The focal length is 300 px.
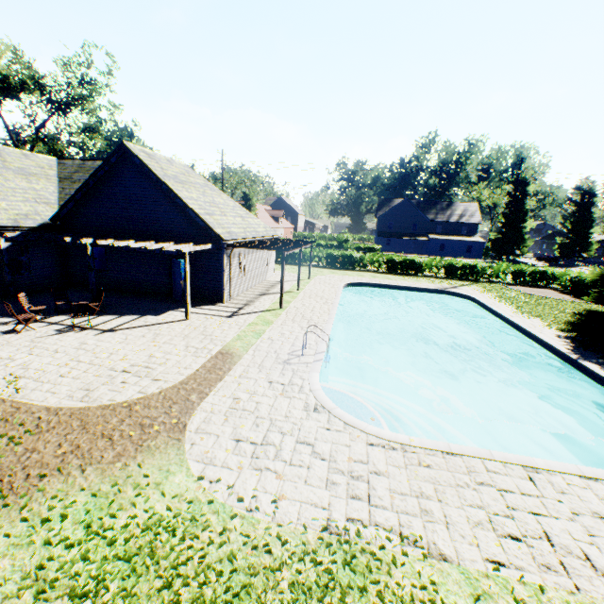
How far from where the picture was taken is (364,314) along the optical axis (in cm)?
2644

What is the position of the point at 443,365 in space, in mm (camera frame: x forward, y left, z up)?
(16531, -7723, -3487)

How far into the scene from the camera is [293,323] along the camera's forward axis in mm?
14070

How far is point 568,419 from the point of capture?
469 inches

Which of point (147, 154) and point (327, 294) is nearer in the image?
point (147, 154)

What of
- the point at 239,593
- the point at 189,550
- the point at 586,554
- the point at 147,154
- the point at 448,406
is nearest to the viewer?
the point at 239,593

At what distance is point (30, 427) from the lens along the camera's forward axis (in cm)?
634

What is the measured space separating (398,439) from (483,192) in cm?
8462

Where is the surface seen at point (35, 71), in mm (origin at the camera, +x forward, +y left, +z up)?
(33562, 29629, 25644)

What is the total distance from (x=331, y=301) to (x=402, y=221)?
5331 centimetres

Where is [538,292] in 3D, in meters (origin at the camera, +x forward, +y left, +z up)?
(26.92, -21.07, 0.88)

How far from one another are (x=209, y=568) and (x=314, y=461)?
2474 mm

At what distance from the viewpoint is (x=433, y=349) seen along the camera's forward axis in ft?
62.7

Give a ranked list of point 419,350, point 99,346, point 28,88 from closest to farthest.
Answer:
point 99,346, point 419,350, point 28,88

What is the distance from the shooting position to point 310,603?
373 cm

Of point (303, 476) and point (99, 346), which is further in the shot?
point (99, 346)

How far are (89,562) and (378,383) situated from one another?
38.2 ft

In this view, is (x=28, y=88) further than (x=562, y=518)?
Yes

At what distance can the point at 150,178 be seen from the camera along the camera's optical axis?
15.6 meters

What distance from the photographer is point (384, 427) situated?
7.25 metres

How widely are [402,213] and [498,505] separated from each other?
65915 mm

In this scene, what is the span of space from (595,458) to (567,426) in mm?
1915

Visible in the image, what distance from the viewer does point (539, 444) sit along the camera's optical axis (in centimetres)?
1012
